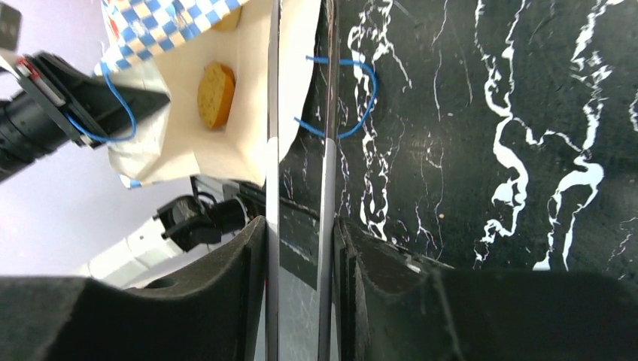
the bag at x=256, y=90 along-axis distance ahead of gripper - 0.31 meters
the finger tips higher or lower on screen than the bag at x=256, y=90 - Lower
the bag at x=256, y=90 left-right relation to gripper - Left
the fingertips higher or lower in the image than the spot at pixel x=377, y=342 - Higher
